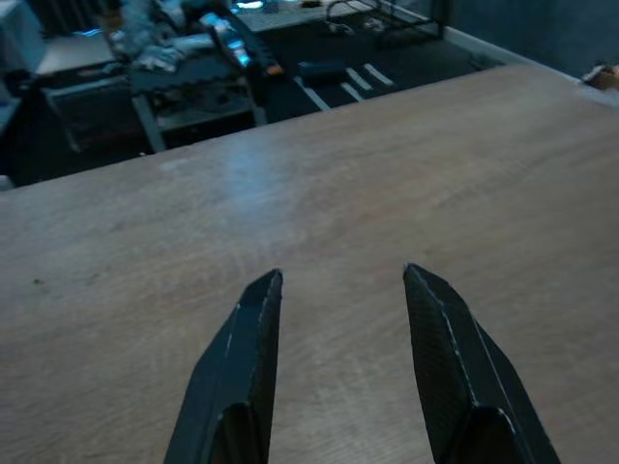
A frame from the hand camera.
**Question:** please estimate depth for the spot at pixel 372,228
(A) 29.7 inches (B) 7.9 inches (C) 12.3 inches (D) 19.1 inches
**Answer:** C

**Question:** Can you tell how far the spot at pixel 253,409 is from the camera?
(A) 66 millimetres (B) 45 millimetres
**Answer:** A

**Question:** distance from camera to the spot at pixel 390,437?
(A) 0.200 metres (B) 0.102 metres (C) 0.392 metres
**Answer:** A

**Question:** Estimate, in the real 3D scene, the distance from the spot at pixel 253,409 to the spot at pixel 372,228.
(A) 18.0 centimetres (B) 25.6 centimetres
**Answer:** B

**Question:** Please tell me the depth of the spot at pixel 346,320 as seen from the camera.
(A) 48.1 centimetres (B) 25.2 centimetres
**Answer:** B

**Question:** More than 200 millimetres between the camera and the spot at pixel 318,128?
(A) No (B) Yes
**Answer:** B

